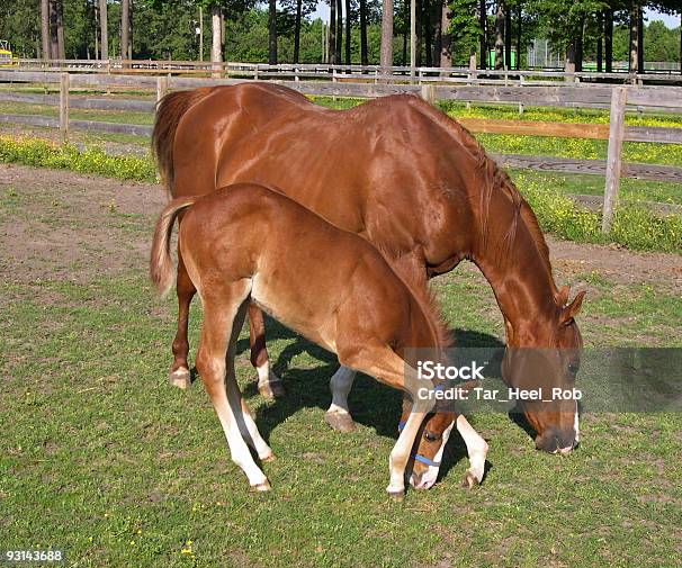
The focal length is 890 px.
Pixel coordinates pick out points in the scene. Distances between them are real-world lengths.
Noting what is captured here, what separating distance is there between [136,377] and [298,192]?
5.19ft

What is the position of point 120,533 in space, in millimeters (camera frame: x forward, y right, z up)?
(3788, -934, -1060)

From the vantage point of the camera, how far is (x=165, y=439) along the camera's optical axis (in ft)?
15.8

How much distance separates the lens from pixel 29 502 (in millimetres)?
4040

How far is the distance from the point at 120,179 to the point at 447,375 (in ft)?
35.6

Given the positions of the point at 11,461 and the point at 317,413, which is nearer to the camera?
the point at 11,461

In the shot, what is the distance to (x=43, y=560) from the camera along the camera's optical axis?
11.7 ft

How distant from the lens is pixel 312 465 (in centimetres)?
458

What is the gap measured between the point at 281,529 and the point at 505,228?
201cm

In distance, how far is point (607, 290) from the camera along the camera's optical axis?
8005 millimetres

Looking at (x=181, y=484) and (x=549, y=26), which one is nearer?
(x=181, y=484)

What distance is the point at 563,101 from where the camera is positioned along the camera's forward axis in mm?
11756

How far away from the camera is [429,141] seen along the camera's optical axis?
510 cm

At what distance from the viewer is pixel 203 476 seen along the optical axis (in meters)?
4.41

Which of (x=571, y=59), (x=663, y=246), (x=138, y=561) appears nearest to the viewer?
(x=138, y=561)

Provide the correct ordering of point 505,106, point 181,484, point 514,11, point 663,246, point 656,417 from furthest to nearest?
1. point 514,11
2. point 505,106
3. point 663,246
4. point 656,417
5. point 181,484

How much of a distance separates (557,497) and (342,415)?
1.34 metres

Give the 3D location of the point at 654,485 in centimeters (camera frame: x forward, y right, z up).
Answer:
(440, 155, -99)

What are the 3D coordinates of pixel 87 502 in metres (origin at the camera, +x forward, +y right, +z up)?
(4.07, -1.16, -1.00)

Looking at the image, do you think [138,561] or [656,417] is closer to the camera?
[138,561]

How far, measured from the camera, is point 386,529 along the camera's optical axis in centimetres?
394

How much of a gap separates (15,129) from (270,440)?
1719cm

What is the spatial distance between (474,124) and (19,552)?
9270 millimetres
